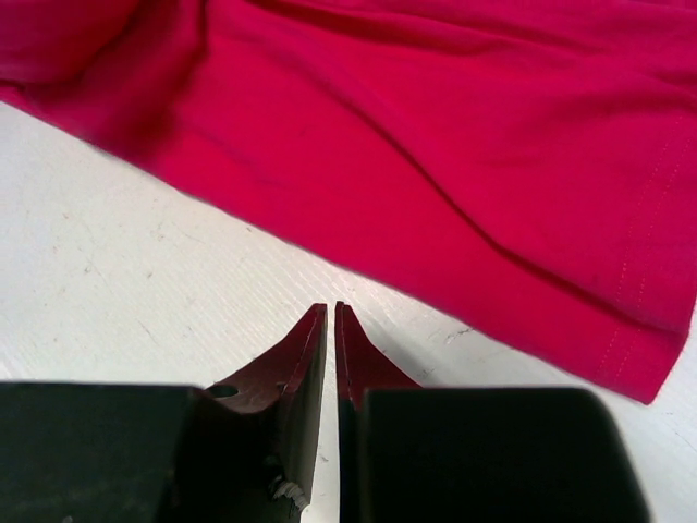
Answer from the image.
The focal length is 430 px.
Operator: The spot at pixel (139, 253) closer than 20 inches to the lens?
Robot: Yes
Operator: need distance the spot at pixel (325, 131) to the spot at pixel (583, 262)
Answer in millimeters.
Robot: 132 millimeters
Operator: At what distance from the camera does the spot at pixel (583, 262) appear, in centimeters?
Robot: 17.4 centimeters
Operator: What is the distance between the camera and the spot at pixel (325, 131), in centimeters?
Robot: 21.2 centimeters
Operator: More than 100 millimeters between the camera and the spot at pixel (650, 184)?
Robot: Yes
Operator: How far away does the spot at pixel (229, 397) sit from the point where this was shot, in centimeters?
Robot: 7.1 centimeters
